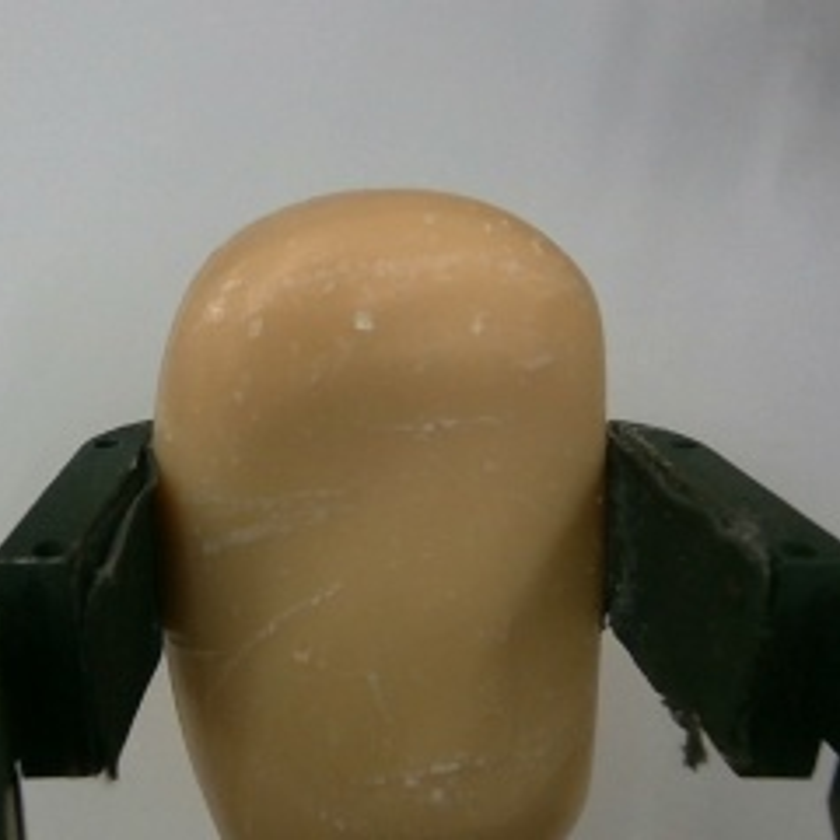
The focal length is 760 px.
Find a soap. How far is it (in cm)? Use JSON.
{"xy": [379, 397], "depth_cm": 7.9}
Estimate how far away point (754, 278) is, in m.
0.239
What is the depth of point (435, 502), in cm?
8.2
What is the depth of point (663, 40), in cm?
28.6
